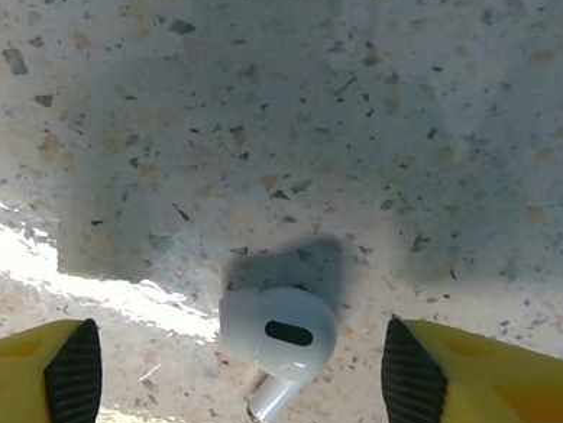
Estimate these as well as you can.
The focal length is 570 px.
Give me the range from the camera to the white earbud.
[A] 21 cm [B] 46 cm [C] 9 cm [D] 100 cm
C
